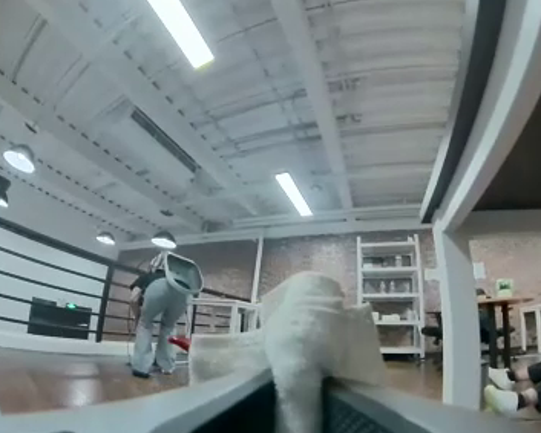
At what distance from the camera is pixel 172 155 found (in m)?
3.31

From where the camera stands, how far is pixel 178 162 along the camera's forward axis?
3459 mm

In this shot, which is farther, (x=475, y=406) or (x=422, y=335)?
(x=422, y=335)

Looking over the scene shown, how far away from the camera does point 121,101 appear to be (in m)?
2.74

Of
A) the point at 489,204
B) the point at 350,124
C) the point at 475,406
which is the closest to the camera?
the point at 475,406

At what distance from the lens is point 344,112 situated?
267.1cm

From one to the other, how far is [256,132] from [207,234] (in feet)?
10.40

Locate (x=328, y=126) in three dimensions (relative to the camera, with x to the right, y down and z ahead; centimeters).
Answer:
(63.2, -103.3, 251.5)

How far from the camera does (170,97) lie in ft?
9.01

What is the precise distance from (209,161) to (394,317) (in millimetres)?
3619

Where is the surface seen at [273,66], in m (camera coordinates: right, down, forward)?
(0.000, -1.589, 2.293)

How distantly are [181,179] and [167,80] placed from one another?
165.8 cm

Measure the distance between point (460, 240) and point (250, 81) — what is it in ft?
8.95

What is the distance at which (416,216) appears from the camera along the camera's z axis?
3836 mm

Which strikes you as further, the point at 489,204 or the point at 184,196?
the point at 184,196

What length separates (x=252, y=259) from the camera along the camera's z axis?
4863 mm

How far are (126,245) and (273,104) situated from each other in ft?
21.64

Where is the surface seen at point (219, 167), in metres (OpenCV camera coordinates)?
(-0.808, -0.788, 3.719)

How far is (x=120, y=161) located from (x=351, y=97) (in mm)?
3954

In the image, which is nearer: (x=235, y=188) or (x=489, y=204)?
(x=489, y=204)

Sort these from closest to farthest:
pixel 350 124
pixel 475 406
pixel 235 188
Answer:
pixel 475 406 → pixel 350 124 → pixel 235 188

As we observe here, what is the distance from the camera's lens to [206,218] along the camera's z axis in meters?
5.71

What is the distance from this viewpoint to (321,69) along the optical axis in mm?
2027
